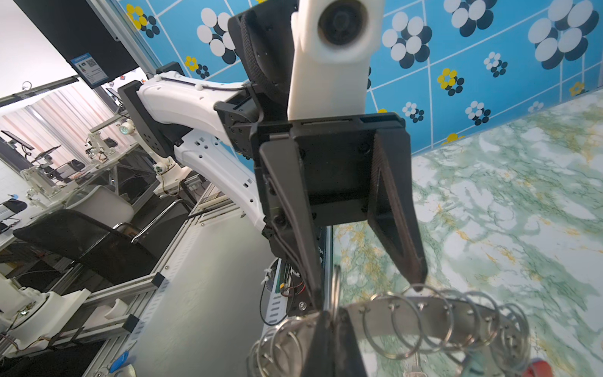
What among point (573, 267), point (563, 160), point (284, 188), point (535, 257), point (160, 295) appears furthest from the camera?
point (160, 295)

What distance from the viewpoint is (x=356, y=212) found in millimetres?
179

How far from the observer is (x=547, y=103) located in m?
0.583

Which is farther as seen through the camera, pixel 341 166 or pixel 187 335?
pixel 187 335

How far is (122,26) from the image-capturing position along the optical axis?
0.609m

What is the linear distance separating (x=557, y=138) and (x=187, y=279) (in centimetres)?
90.6

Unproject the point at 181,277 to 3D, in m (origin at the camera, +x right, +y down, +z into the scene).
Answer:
(-0.314, 0.222, 0.734)

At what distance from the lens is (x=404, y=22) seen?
53.7 cm

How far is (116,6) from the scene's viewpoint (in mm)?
606

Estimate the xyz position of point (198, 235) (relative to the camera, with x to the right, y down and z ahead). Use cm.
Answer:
(-32.5, 14.0, 87.0)

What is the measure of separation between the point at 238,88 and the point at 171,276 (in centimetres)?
62.2

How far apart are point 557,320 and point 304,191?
0.367 metres

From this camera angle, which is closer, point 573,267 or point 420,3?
point 573,267

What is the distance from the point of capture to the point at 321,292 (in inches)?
4.16

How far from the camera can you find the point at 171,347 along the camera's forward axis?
0.563 m

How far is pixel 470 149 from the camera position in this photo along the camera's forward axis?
0.548m

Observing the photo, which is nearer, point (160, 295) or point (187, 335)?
point (187, 335)

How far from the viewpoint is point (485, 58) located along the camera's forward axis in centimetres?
55.3

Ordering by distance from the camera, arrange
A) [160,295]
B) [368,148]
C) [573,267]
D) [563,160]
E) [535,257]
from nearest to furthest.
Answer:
[368,148]
[573,267]
[535,257]
[563,160]
[160,295]

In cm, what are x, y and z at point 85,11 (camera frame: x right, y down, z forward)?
(-55.1, -43.0, 71.0)

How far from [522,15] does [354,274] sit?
63.7 centimetres

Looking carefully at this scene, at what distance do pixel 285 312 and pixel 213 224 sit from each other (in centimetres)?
47.2

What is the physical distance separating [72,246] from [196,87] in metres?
1.804
